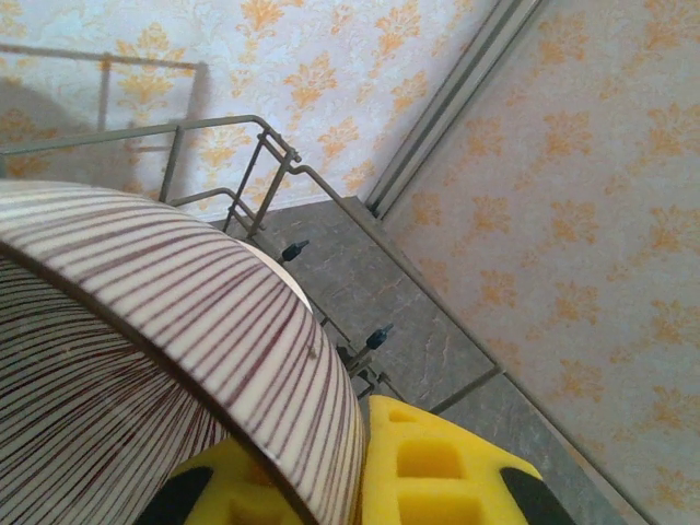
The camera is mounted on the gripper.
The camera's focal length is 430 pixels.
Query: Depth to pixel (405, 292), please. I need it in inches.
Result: Maybe 19.9 inches.
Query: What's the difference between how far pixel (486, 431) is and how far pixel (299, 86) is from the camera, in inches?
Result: Estimated 2.2 inches.
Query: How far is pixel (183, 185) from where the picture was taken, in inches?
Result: Around 14.8 inches.
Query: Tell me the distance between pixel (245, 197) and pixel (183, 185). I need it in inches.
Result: It's about 3.0 inches.
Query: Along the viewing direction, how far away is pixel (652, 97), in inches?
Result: The depth is 15.6 inches.
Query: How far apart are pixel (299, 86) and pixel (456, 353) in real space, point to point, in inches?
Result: Close to 12.7 inches.
